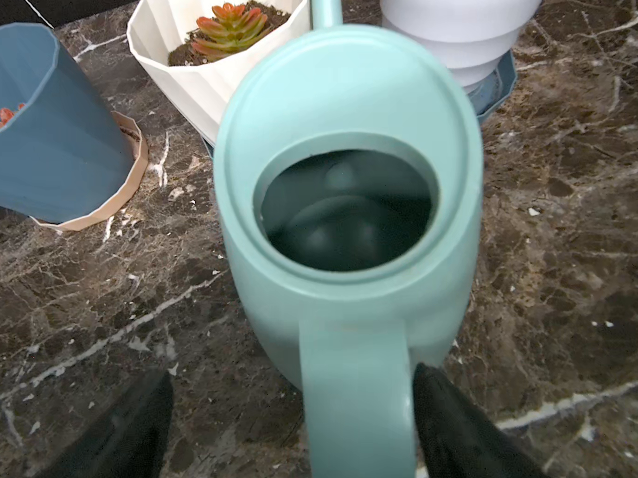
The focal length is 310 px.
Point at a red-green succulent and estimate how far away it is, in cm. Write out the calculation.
Pixel: (235, 29)
Edge pixels: (191, 42), (265, 14)
Span in pixels = √((265 − 191)² + (42 − 14)²) = 79 px
Physical span ≈ 6.4 cm
Depth = focal length × physical span ÷ span in pixels = 310 × 6.4 ÷ 79 = 25.1 cm
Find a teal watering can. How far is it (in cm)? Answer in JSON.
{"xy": [321, 112], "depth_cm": 11.0}
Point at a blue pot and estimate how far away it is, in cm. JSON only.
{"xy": [53, 164], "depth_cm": 23.7}
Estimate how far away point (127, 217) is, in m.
0.307
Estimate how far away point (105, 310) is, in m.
0.267
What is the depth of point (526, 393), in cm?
19.0
